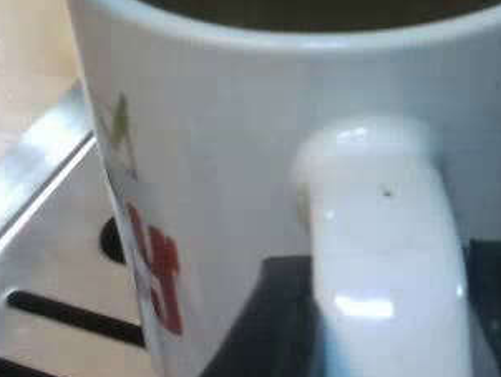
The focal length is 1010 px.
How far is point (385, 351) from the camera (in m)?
0.094
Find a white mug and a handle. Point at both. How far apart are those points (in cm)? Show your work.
White mug: at (345, 63), depth ≈ 11.8 cm
Handle: at (389, 268), depth ≈ 10.0 cm
Offset in the image plane ≈ 2.1 cm
Depth offset = 11.8 - 10.0 = 1.8 cm
Straight-line distance = sqrt(offset in the image plane^2 + depth offset^2) = sqrt(2.1^2 + 1.8^2) = 2.8 cm
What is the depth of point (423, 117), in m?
0.125
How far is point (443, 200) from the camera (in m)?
0.112
